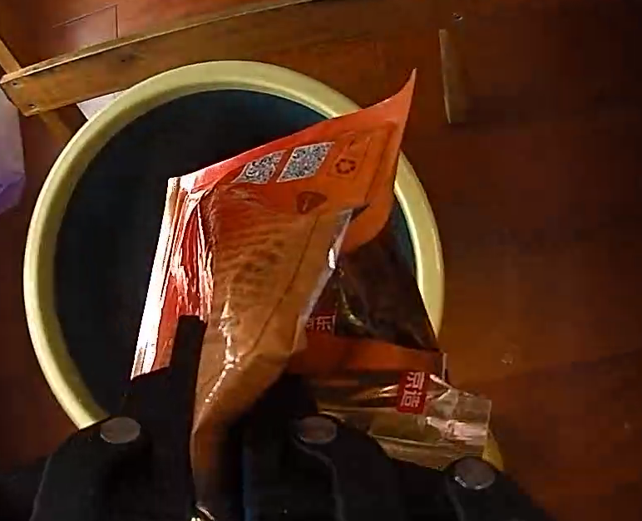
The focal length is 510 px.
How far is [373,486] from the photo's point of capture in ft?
0.234

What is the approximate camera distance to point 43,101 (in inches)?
15.29

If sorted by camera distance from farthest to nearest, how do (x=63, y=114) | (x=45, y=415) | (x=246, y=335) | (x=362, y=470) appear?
1. (x=45, y=415)
2. (x=63, y=114)
3. (x=246, y=335)
4. (x=362, y=470)

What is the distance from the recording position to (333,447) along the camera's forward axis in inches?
3.19

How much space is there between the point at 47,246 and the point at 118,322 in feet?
0.291

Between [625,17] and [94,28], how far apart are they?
634mm

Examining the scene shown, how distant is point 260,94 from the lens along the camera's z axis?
0.879 ft

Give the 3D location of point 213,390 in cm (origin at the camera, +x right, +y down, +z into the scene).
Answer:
(-1.9, 2.5, 9.2)

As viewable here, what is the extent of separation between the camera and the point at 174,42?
0.342 meters

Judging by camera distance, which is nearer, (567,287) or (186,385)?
(186,385)

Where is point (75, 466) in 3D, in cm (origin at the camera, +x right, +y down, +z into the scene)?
(-3.7, 3.4, 7.0)

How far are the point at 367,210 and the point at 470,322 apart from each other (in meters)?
0.398

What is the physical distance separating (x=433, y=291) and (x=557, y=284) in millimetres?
275

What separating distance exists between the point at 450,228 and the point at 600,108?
7.96 inches

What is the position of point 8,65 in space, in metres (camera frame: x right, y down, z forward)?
(-0.268, -0.167, 0.361)

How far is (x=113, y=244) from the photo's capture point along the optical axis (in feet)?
1.096

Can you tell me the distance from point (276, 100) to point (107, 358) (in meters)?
0.200

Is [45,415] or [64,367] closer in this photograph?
[64,367]

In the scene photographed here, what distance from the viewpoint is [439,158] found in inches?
18.96

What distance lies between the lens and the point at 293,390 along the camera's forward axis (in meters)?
0.098

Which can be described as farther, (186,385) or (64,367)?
(64,367)

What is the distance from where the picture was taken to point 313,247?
10.7 centimetres

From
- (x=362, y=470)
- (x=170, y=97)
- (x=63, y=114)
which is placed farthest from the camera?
(x=63, y=114)
